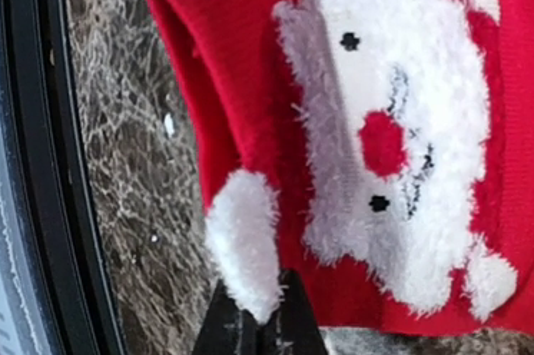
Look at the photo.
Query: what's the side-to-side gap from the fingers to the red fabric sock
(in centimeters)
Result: Should be 3.1 centimetres right.
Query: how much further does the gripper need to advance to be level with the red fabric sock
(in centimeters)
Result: 1.5 centimetres or so.
